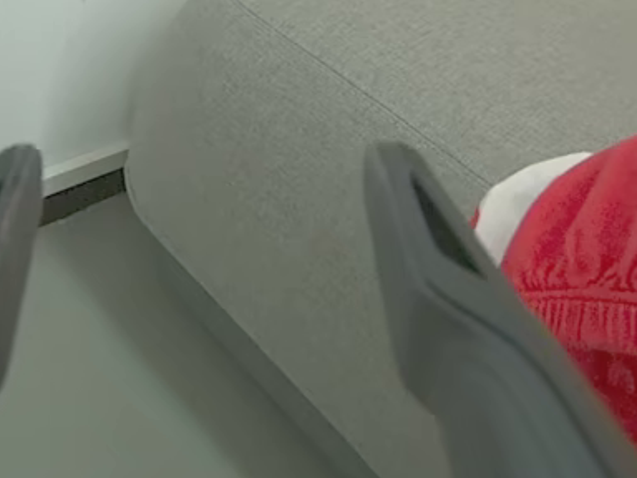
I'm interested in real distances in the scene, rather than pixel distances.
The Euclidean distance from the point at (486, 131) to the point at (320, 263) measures 5.2 inches.
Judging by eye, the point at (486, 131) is 19.5 inches from the camera.
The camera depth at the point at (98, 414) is 25.2 inches.
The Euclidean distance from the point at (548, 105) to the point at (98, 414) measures 15.7 inches.
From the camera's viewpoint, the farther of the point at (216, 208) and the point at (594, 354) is the point at (216, 208).
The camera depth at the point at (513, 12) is 22.4 inches.
